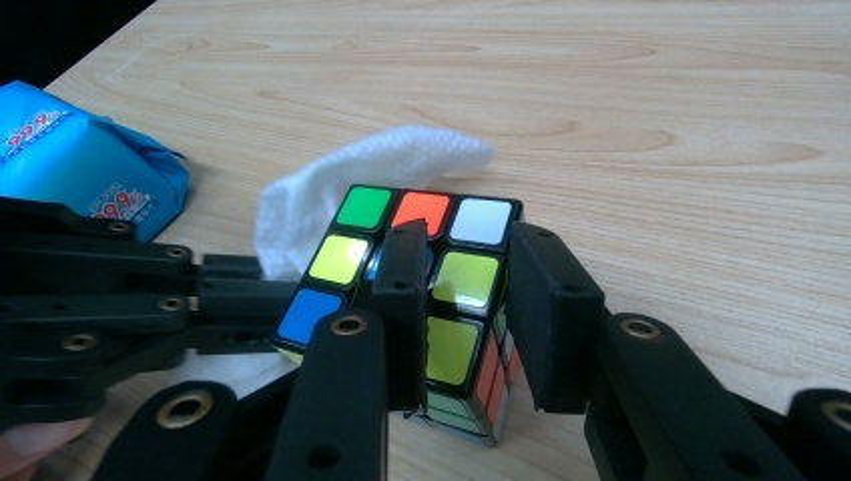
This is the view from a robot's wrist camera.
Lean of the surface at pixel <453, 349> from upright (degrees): 85
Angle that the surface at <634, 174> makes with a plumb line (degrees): 90
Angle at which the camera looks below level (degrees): 52
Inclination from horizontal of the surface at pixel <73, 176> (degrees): 80
